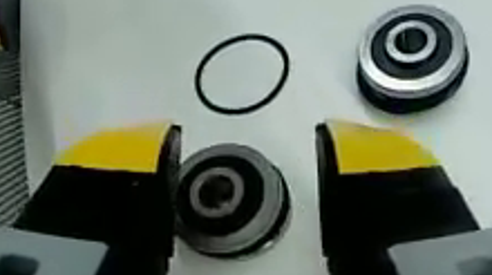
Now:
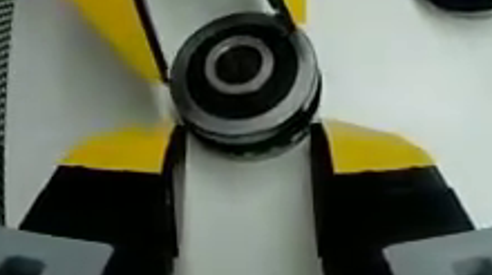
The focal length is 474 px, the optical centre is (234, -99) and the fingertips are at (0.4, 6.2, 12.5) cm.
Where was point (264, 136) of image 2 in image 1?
[240, 246]
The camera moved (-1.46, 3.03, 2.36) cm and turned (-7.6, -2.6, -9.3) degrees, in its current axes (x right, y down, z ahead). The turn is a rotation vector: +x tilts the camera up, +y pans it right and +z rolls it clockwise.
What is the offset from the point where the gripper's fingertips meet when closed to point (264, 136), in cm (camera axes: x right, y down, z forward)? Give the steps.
In image 1: (240, 246)
Lens distortion: too large to triangulate
Estimated depth: about 10.9 cm
Right of the camera: about 0.8 cm
Down from the camera: about 5.9 cm
Offset = (right, down, depth) - fingertips = (0.8, 5.9, 10.9) - (0.4, 6.2, 12.5) = (0.4, -0.3, -1.6) cm
If I closed now, would that point be between the fingertips? yes
